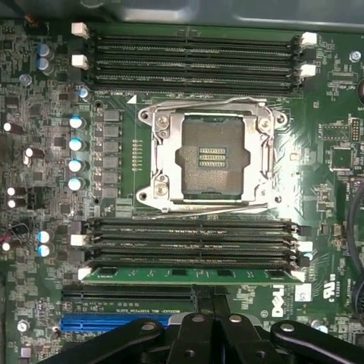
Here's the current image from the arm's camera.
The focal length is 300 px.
Q1. The surface at (306, 76) is how far from the open CPU socket near (212, 161)?
A1. 8.3 cm

Q2. Please report the distance between the lens and the open CPU socket near (212, 161).
A2. 20.6 cm

Q3. Estimate the distance that separates the ram near (190, 273) and the surface at (97, 67).
A3. 15.0 cm

Q4. distance camera the surface at (97, 67)
A4. 20.3 cm

